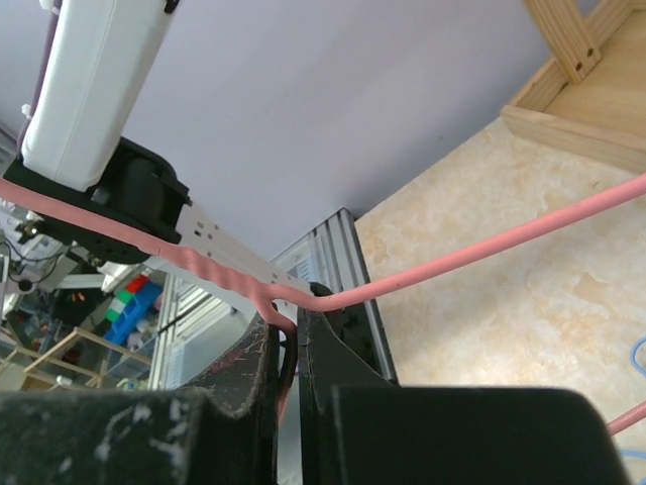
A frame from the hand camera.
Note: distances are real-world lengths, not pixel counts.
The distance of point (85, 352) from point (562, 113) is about 3.70 m.
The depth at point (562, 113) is 0.60 m.
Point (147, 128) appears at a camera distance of 0.67 m.
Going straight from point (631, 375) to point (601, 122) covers 0.32 m.
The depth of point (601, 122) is 0.56 m.
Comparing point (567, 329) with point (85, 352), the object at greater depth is point (85, 352).
